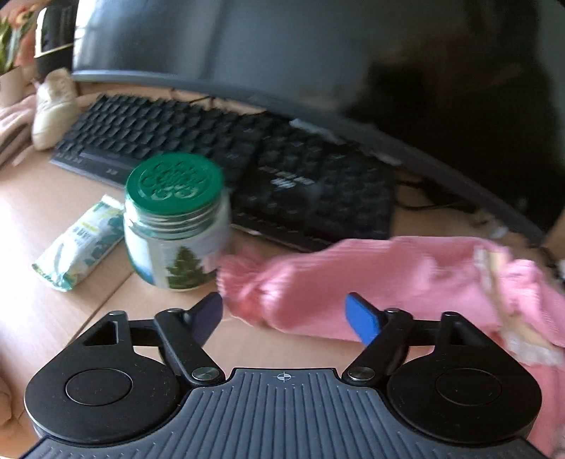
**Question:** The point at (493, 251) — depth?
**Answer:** About 26.6 centimeters from the camera.

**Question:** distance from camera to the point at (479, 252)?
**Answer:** Looks like 25.4 centimeters.

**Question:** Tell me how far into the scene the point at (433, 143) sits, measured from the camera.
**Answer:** Its depth is about 19.7 centimeters.

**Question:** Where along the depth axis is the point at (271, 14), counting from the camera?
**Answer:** The depth is 17.0 centimeters.

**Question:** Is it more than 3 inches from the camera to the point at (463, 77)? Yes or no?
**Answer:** yes

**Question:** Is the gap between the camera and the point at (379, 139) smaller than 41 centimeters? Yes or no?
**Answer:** yes

